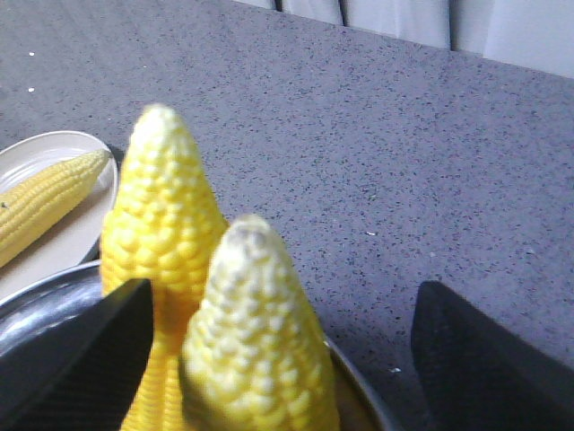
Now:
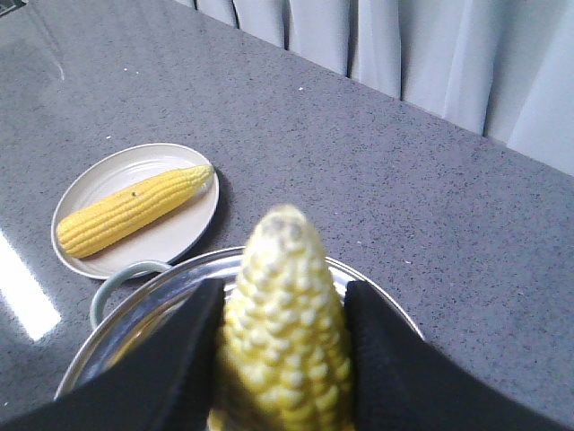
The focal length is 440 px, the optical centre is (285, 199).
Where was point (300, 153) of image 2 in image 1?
[225, 115]
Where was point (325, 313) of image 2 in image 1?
moved
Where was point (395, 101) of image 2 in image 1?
[337, 28]
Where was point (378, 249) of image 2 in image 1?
[332, 222]
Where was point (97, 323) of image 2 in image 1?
out of view
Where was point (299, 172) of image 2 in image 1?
[224, 139]
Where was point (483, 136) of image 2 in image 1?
[452, 49]
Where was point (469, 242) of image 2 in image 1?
[450, 192]
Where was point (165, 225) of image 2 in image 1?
[58, 238]
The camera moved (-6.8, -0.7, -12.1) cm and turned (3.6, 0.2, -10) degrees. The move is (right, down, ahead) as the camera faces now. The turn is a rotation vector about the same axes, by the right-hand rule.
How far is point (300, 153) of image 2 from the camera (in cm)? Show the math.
Same point in image 1: (225, 115)
Lens distortion: small
Corrected for the turn = (225, 115) rotated by (-3.6, -0.2, 10) degrees = (237, 134)
Shift in x = 237 − 300 = -63 px
Pixels from centre = 237 − 285 = -48 px
Depth = (focal length × move right − pixels from centre × move ahead) / shift = (440 × (-6.8) − (-48) × (-12.1)) / (-63) = (-2992 − 580.8) / (-63) = -3572.8 / (-63) = 56.7 cm
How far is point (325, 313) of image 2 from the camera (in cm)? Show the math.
Same point in image 1: it moved, so can't triangulate
Estimated depth ≈ 9.1 cm
